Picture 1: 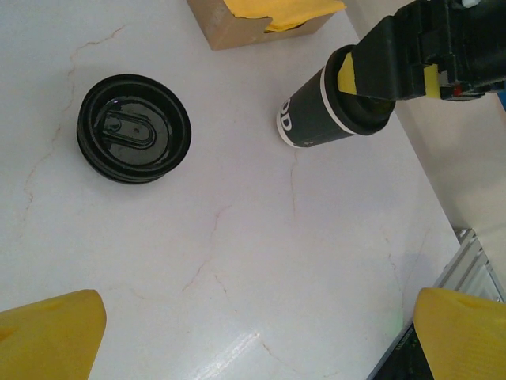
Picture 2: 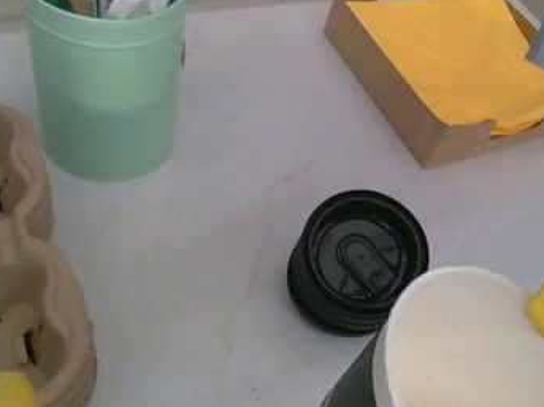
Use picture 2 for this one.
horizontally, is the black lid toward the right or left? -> right
